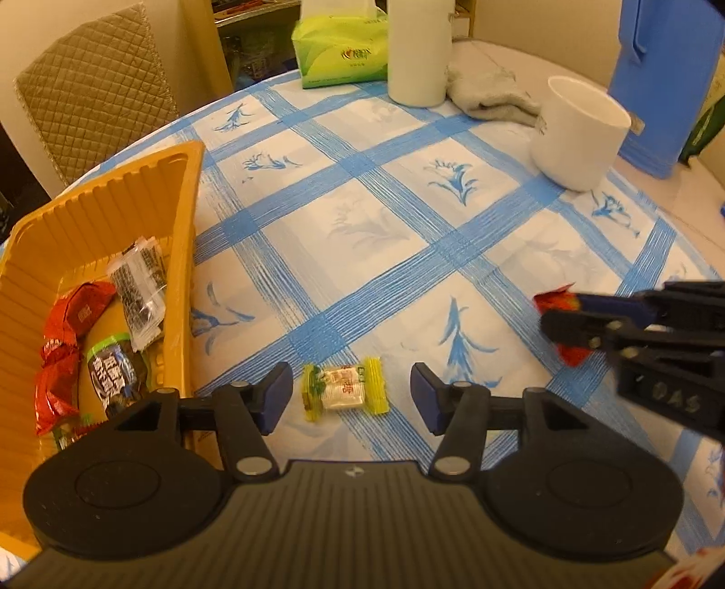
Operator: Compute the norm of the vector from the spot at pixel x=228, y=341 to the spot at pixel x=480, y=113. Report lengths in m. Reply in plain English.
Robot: The real-world distance between the spot at pixel x=228, y=341 and the spot at pixel x=480, y=113 is approximately 0.324m.
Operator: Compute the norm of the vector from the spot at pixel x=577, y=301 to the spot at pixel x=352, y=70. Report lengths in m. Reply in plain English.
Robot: The real-world distance between the spot at pixel x=577, y=301 and the spot at pixel x=352, y=70 is approximately 0.356m.
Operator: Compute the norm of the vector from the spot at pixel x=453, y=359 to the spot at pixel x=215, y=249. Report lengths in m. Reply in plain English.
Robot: The real-world distance between the spot at pixel x=453, y=359 and the spot at pixel x=215, y=249 is approximately 0.183m.
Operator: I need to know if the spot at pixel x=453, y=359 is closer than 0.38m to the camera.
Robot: yes
